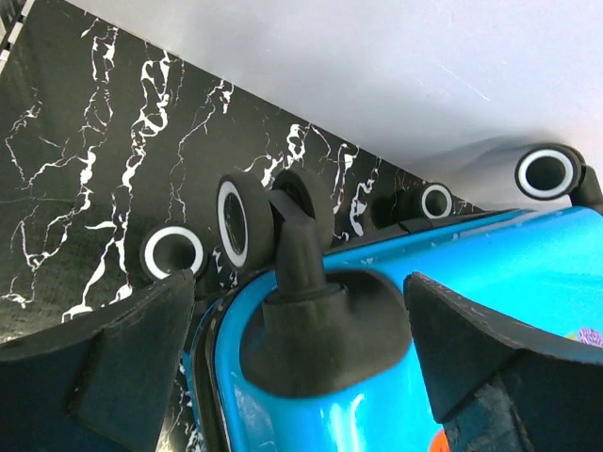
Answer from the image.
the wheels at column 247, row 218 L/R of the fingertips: Left
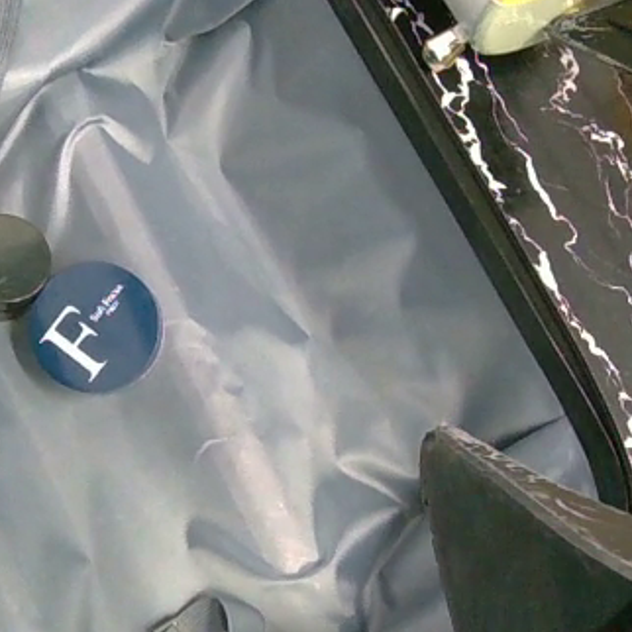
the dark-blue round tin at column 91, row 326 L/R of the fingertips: Left
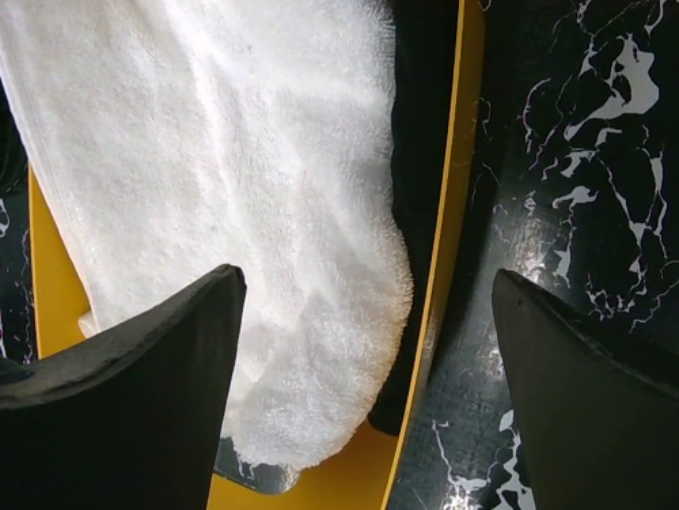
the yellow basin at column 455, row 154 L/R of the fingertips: Right
